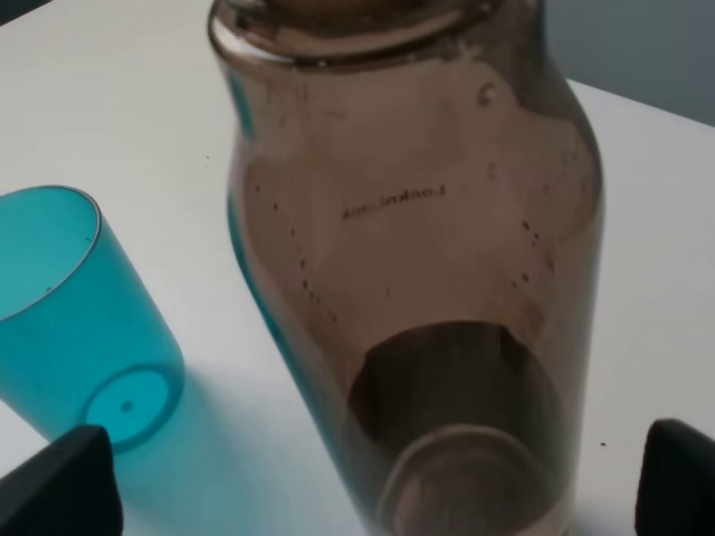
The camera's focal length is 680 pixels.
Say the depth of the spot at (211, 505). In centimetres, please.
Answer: 26.2
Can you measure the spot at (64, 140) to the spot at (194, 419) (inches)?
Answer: 9.4
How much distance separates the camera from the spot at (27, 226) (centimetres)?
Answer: 25.7
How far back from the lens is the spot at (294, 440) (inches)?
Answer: 10.6
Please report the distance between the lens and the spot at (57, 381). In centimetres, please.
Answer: 23.8
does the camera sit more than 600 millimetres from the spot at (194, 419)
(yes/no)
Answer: No.
